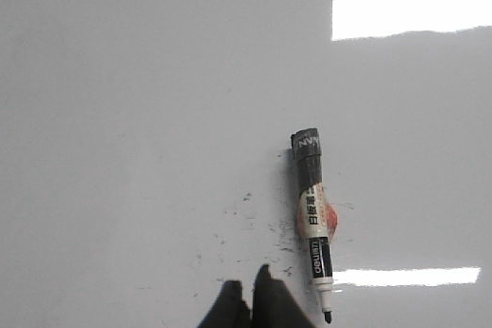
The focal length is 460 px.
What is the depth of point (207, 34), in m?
0.382
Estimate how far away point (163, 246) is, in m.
0.355
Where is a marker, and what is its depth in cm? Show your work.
Location: (315, 214)
Edges: (305, 130), (329, 322)
Size in the image = sqrt((329 - 305)^2 + (322 - 130)^2) = 193 px
Physical size: about 13.5 cm
Distance = focal length * physical size / size in the image = 460 * 13.5 / 193 = 32.2 cm
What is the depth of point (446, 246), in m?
0.343
